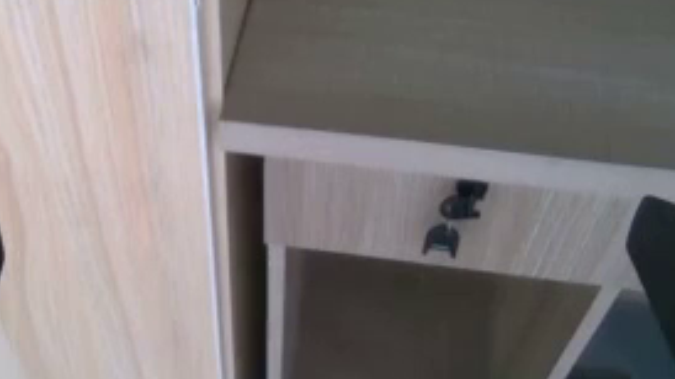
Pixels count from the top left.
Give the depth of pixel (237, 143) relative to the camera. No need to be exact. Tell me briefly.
556 mm or so.
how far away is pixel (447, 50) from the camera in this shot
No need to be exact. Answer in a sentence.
The camera is 611 mm from pixel (447, 50).
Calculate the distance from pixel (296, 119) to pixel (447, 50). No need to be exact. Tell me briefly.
Roughly 133 mm.
